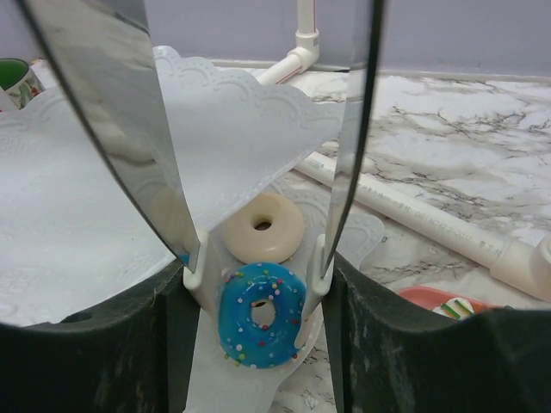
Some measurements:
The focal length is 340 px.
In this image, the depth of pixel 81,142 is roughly 20.3 centimeters.
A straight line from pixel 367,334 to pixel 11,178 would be 20.0 centimeters long.
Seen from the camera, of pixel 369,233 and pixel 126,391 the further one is pixel 369,233.
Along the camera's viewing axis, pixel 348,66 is 51.1 centimeters out.
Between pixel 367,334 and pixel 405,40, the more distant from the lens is pixel 405,40.
